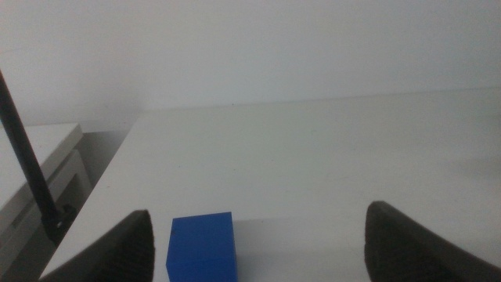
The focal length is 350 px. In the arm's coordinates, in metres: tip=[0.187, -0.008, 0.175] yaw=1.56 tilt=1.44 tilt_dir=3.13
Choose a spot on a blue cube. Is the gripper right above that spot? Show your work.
Blue cube: at (200, 253)
Spot straight below the gripper: below the picture
Error right in the picture ~ -0.047 m
Error up in the picture ~ 0.109 m
Picture right, in the arm's axes = (cos(yaw), sin(yaw)) = (cos(1.56), sin(1.56)) = (0.011, 1.000)
Picture up, in the arm's axes = (-sin(yaw), cos(yaw)) = (-1.000, 0.011)
Move = error right * picture right + error up * picture up = -0.047 * (0.011, 1.000) + 0.109 * (-1.000, 0.011) = (-0.110, -0.046) m
Target = tip + move = (0.187, -0.008) + (-0.110, -0.046) = (0.077, -0.054) m
Distance to move = sqrt((-0.110)**2 + (-0.046)**2) = 0.119 m
Lined up (within 0.02 m)? 0.119 >= 0.02, so no
